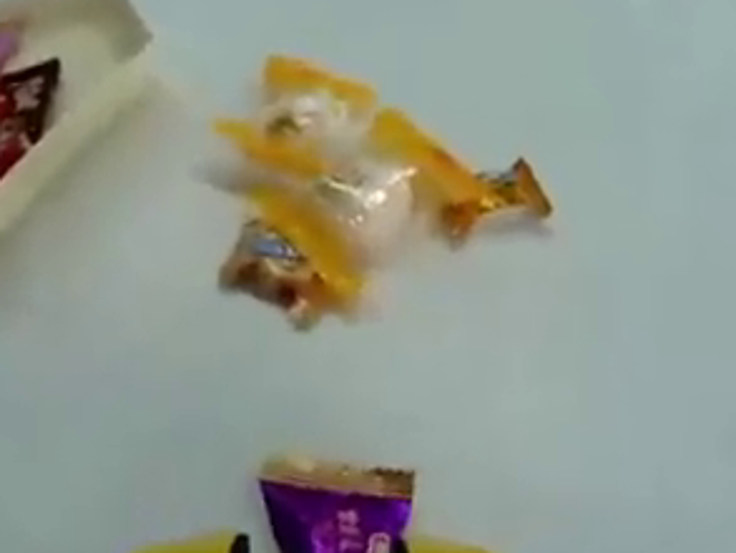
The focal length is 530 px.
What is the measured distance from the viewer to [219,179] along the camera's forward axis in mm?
209

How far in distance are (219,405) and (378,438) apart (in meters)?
0.051

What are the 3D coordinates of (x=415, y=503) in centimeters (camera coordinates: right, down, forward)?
(1.5, 6.6, 14.4)

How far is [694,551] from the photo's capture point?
0.132 meters

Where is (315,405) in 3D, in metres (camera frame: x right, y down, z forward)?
(-0.016, 0.040, 0.160)

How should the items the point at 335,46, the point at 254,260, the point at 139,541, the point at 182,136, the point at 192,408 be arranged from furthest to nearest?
1. the point at 335,46
2. the point at 182,136
3. the point at 254,260
4. the point at 192,408
5. the point at 139,541

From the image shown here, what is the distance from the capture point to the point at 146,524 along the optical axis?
0.455 feet

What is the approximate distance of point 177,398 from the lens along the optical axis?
0.528ft

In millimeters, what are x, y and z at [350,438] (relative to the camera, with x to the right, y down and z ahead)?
(-5, 49, 155)

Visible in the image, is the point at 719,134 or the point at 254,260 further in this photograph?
the point at 719,134

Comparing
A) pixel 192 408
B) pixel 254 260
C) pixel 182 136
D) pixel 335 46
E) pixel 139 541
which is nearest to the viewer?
pixel 139 541

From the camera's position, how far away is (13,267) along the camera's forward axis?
0.615 ft

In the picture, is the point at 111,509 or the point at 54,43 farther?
the point at 54,43

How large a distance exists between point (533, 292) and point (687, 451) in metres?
0.079

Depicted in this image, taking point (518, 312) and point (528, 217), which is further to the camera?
point (528, 217)

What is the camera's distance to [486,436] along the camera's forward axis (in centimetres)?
15.6

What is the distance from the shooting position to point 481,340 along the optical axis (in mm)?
173

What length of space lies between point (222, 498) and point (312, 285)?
0.075m

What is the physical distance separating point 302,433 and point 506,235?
0.103m

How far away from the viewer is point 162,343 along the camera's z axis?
0.171 m

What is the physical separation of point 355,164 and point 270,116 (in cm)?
4.2

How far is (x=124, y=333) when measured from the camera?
17.3 cm

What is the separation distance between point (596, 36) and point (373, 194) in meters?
0.204
